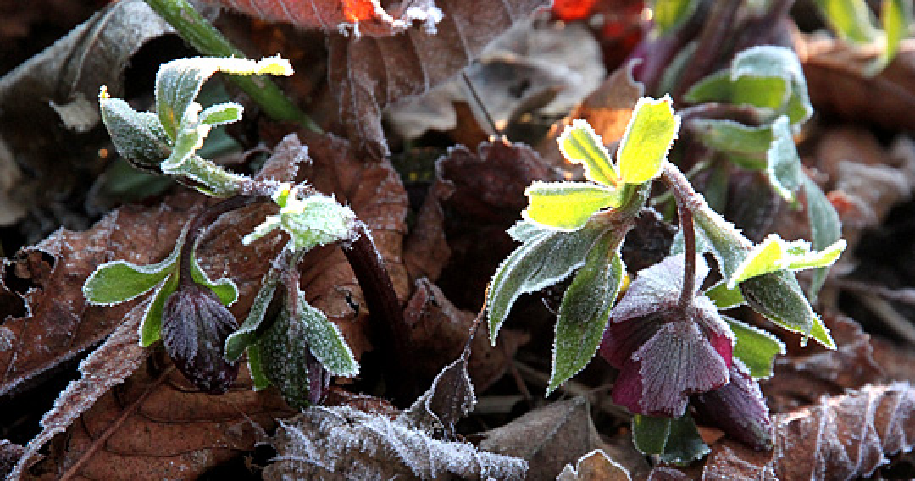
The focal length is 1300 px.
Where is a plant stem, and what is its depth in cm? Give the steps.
Location: (383, 312)
Edges: (356, 224), (410, 400)
Apparent size = sqrt((410 - 356)**2 + (400 - 224)**2) = 184 px
Real size ~ 6.5 cm
Depth = focal length * real size / apparent size = 1300 * 6.5 / 184 = 45.9 cm
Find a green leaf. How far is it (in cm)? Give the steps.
Location: (587, 310)
Edges: (548, 395), (614, 232)
Apparent size = sqrt((614 - 548)**2 + (395 - 232)**2) = 176 px
Real size ~ 5.7 cm
Depth = focal length * real size / apparent size = 1300 * 5.7 / 176 = 42.1 cm
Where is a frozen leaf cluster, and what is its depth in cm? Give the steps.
Location: (182, 121)
Edges: (126, 158), (278, 58)
Apparent size = sqrt((278 - 126)**2 + (158 - 58)**2) = 182 px
Real size ~ 5.6 cm
Depth = focal length * real size / apparent size = 1300 * 5.6 / 182 = 40.0 cm
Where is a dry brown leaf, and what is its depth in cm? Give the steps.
Location: (482, 210)
Edges: (456, 304), (500, 141)
Apparent size = sqrt((500 - 456)**2 + (304 - 141)**2) = 169 px
Real size ~ 6.9 cm
Depth = focal length * real size / apparent size = 1300 * 6.9 / 169 = 53.1 cm
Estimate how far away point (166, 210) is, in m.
0.512
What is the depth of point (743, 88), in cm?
56.6
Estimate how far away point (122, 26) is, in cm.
52.4
